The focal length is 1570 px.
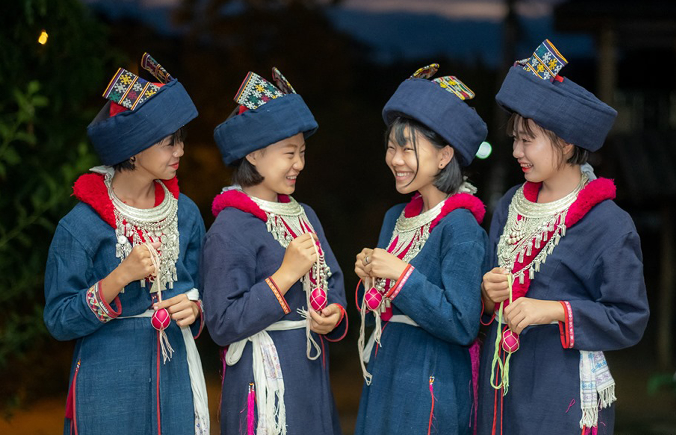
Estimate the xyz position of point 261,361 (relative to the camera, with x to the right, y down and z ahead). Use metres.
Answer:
(-0.25, 0.47, 5.17)

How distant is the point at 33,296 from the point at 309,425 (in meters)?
3.55

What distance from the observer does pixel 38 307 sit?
7.83m

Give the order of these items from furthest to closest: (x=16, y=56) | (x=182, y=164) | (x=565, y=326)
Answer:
(x=182, y=164), (x=16, y=56), (x=565, y=326)

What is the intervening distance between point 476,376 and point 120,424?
1231mm

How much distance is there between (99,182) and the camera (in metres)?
5.29

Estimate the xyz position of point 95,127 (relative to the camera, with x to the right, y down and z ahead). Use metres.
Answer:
(-0.80, -0.30, 5.19)

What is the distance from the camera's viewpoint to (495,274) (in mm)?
5016

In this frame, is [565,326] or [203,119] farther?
[203,119]

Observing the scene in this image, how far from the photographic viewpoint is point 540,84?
4941 mm

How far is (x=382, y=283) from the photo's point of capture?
533 centimetres

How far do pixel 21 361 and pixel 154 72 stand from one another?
5.68m

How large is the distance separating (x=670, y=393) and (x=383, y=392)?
10705mm

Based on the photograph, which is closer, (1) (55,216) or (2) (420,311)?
(2) (420,311)

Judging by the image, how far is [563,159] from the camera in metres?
5.12

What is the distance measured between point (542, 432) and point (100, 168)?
1755 mm

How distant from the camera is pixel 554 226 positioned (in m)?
5.04

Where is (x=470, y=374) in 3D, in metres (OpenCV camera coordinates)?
(0.45, 0.53, 5.32)

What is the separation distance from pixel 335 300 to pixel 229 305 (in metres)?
0.62

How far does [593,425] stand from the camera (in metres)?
4.84

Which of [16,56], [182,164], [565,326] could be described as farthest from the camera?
[182,164]

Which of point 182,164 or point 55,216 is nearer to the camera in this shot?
point 55,216

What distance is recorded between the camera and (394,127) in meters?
5.39
